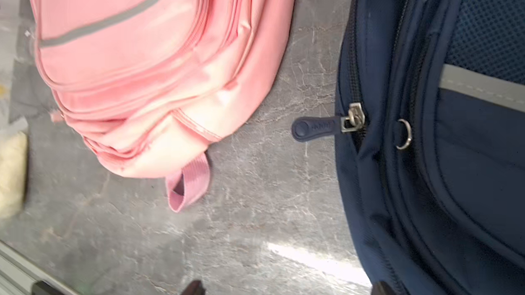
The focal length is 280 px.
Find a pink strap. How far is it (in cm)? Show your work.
Pixel: (187, 182)
Edges: (181, 170), (199, 198)
Apparent size = √((199 − 181)² + (198 − 170)²) = 33 px
True size ≈ 3.0 cm
Distance from the camera = focal length × true size / apparent size = 280 × 3.0 / 33 = 25.5 cm
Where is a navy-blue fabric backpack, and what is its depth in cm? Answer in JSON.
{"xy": [506, 128], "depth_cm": 13.4}
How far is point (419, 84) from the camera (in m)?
0.153
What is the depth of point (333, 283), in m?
0.219
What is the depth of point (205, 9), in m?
0.211
